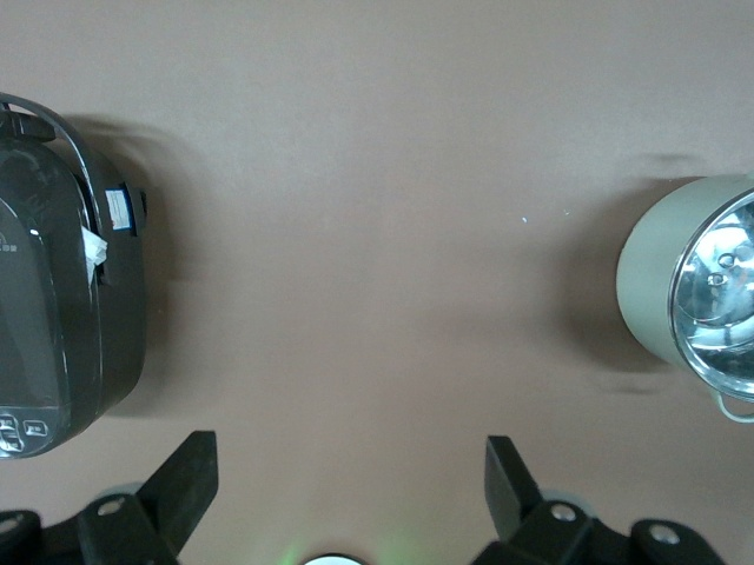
Using the gripper's own axes, the move from the fingertips to the glossy cooker @ column 58, row 318 is 30.4 cm left, 0.8 cm up and 27.7 cm forward.
